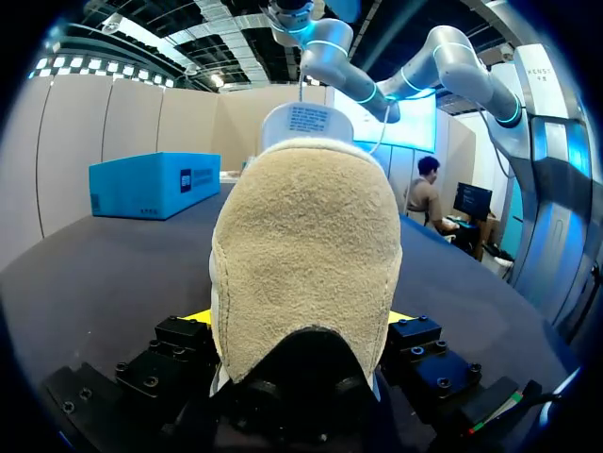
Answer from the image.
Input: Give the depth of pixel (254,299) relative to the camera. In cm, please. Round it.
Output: Around 7 centimeters.
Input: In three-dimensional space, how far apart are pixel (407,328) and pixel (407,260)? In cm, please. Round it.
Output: Roughly 23 centimeters.
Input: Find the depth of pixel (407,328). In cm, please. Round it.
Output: About 8 centimeters.
